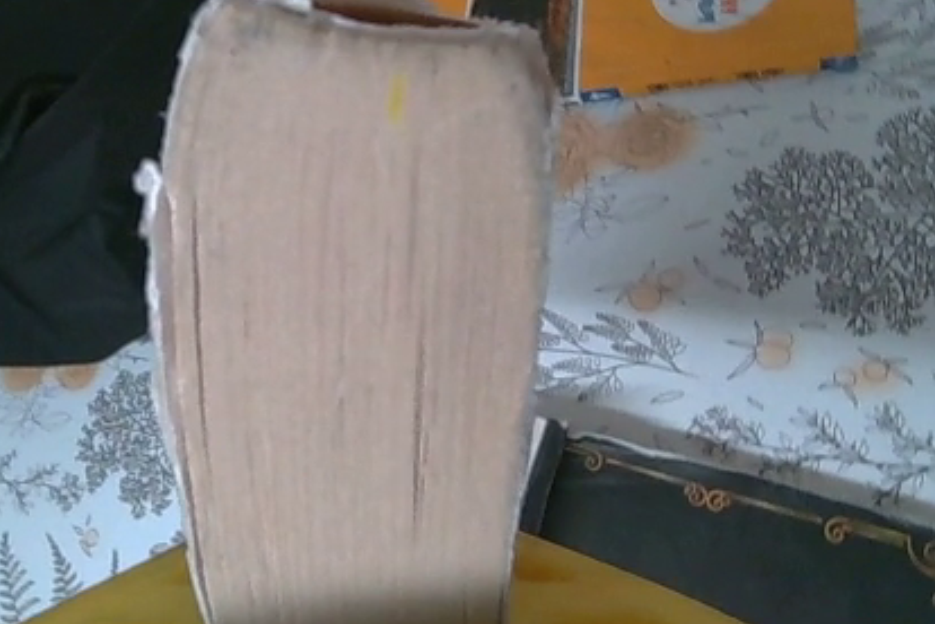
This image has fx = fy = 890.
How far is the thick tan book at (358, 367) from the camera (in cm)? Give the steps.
True size ≈ 2.3 cm
Edge pixels: (157, 350), (531, 383)
Apparent size = √((531 - 157)² + (383 - 350)²) = 375 px
Distance = focal length · true size / apparent size = 890 · 2.3 / 375 = 5.5 cm
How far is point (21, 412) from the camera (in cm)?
45.4
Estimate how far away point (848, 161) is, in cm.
31.0
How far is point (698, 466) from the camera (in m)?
0.281
